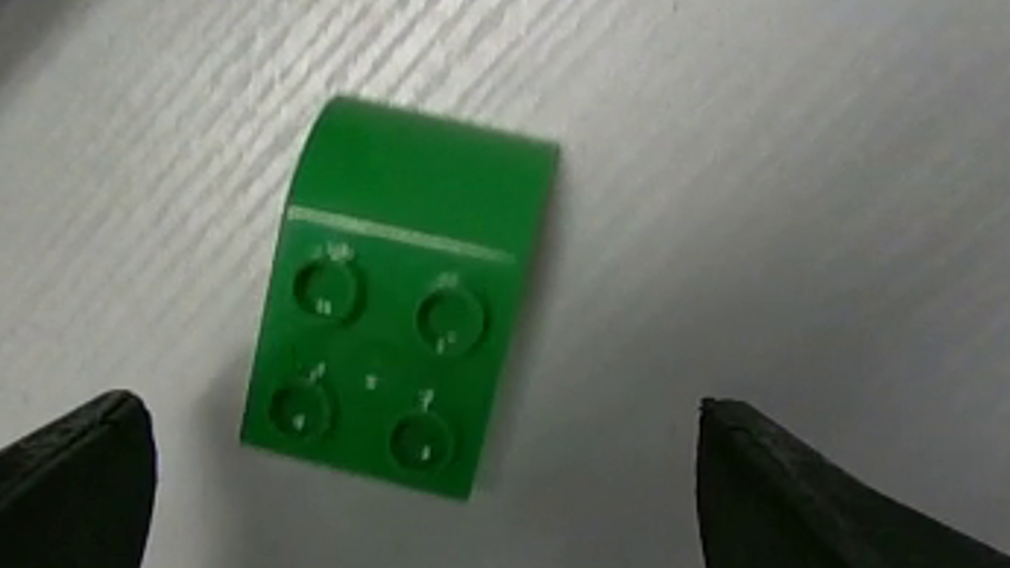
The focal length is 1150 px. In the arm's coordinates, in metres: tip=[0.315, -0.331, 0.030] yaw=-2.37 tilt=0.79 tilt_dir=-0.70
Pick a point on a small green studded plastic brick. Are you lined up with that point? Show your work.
Small green studded plastic brick: at (405, 332)
Where the gripper would land, going straight down: (419, 424)
Offset right in the picture ≈ -0.002 m
Offset up in the picture ≈ 0.012 m
Picture right, in the arm's axes = (cos(yaw), sin(yaw)) = (cos(-2.37), sin(-2.37)) = (-0.717, -0.697)
Picture up, in the arm's axes = (-sin(yaw), cos(yaw)) = (0.697, -0.717)
Move = offset right × picture right + offset up × picture up = -0.002 × (-0.717, -0.697) + 0.012 × (0.697, -0.717) = (0.010, -0.007) m
Goal = tip + move = (0.315, -0.331) + (0.010, -0.007) = (0.325, -0.338) m
Distance to move = √(0.010² + (-0.007)²) = 0.012 m
Lined up (within 0.02 m)? 0.012 < 0.02, so yes
